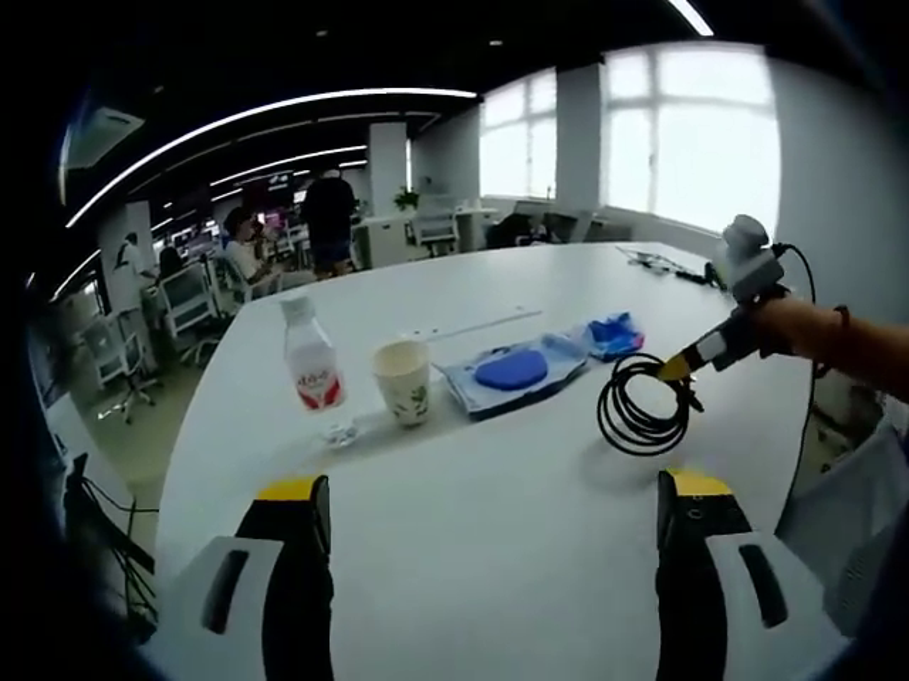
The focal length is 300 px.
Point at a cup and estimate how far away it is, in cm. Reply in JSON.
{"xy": [399, 362], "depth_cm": 34.9}
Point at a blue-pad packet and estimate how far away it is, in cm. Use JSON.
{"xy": [565, 358], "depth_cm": 44.5}
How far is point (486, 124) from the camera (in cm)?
367.2
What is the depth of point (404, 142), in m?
4.594
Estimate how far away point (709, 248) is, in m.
1.744
